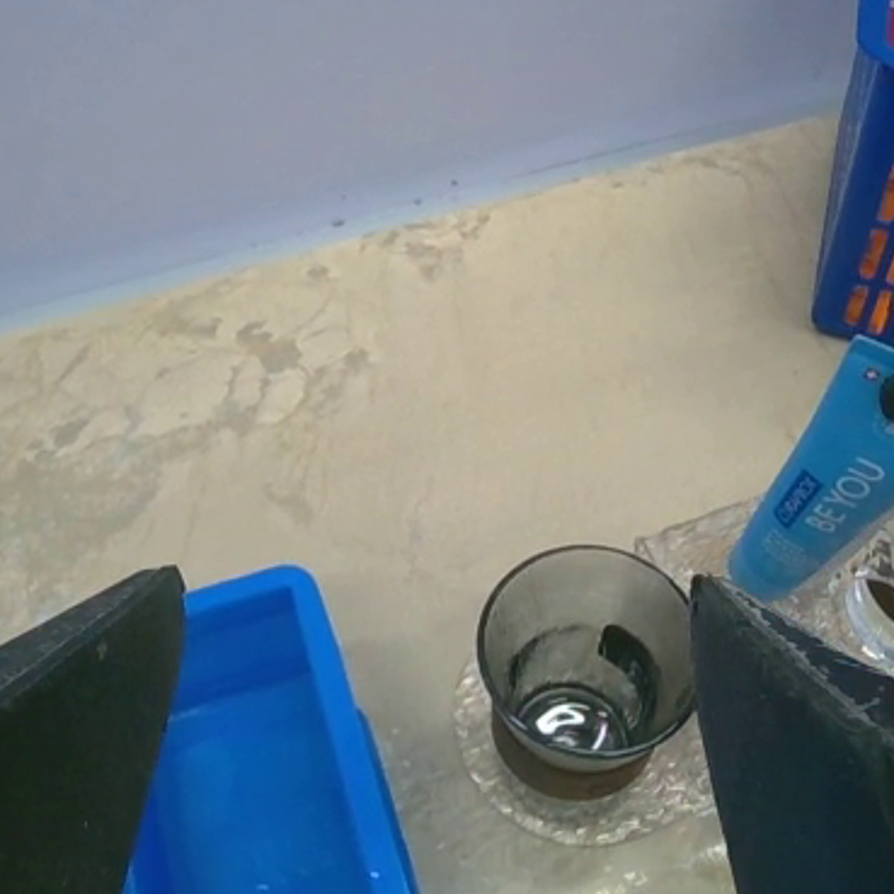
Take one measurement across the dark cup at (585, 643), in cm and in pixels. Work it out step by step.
Actual size ≈ 8.3 cm
Endpoints: (585, 546), (585, 776)
Size in the image = 776 − 546 = 230 px
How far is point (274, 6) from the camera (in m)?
0.540
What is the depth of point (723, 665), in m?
0.127
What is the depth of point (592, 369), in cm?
56.6
